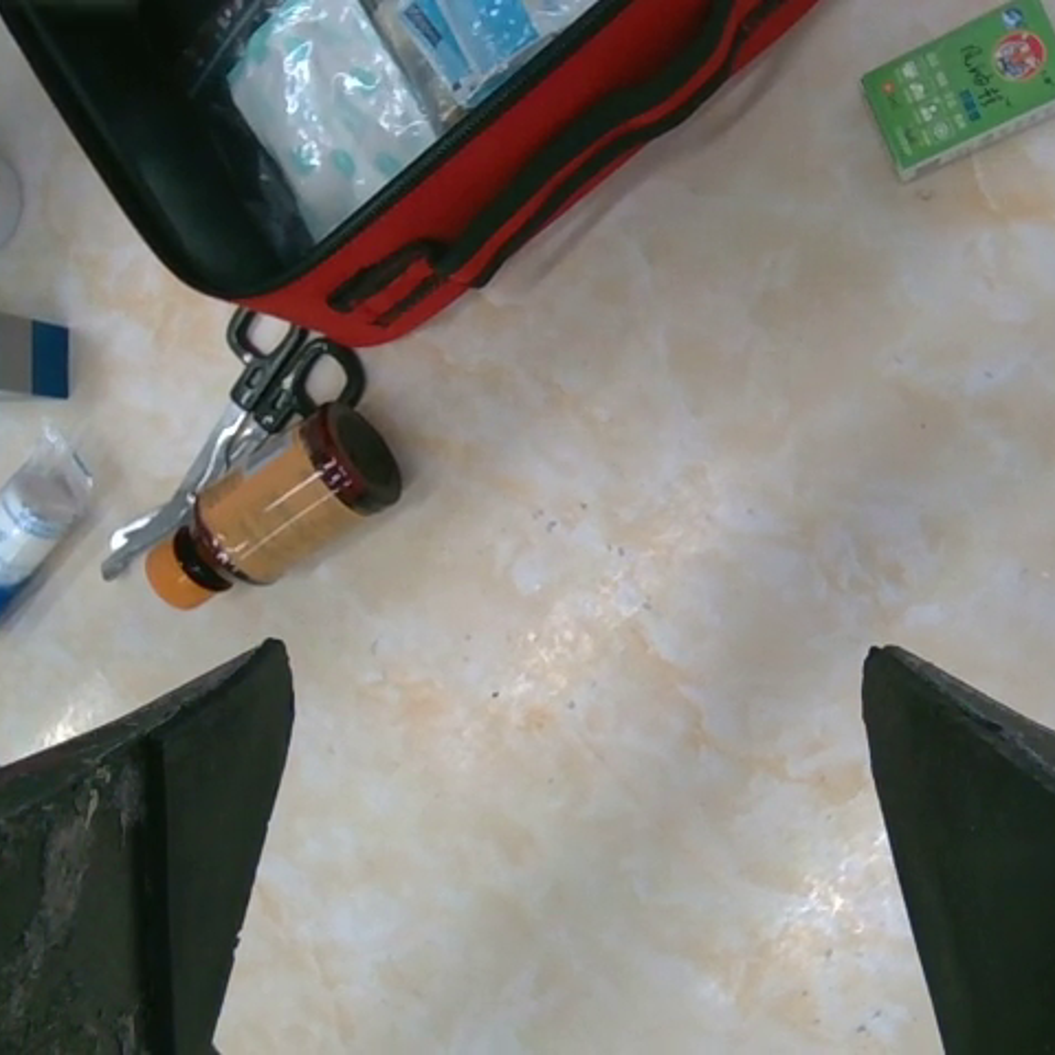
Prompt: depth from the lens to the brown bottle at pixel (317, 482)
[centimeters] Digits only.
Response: 33.4

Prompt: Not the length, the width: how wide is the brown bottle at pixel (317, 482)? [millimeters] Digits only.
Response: 40

